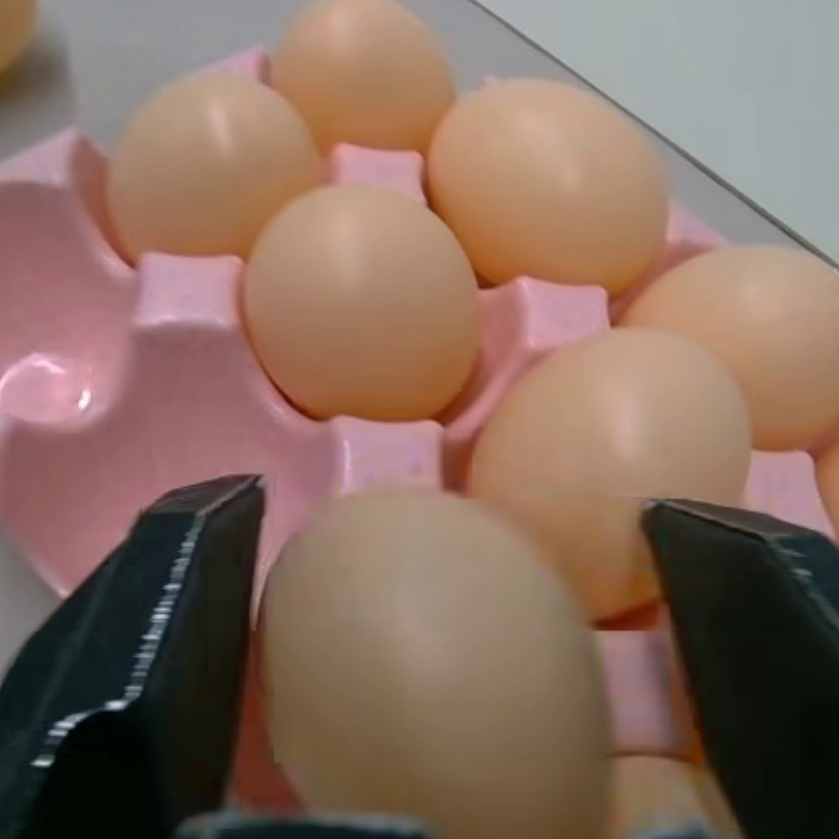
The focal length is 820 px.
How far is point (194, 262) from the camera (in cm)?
13.4
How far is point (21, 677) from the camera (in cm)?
6.2
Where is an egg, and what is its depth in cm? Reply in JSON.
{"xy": [440, 683], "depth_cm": 7.9}
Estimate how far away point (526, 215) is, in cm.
14.3
